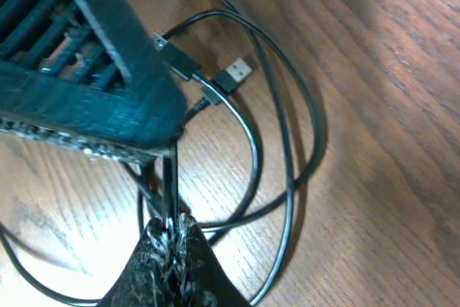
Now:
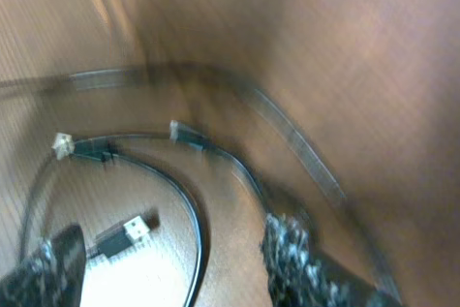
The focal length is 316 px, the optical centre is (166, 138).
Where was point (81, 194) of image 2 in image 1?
hidden
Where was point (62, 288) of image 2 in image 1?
on the gripper
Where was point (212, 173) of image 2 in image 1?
[227, 34]
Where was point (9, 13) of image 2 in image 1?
out of view
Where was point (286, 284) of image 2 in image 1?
on the gripper
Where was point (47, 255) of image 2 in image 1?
on the gripper
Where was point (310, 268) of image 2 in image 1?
on the gripper
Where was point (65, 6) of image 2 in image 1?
out of view
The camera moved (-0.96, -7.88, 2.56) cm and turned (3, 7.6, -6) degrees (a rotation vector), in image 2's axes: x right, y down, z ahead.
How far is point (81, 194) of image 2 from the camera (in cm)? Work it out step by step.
Match in image 1: hidden, so can't triangulate
Depth ≈ 21.5 cm
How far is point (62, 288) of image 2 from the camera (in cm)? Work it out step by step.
Match in image 1: it moves with the camera, so can't triangulate
Depth ≈ 7.7 cm
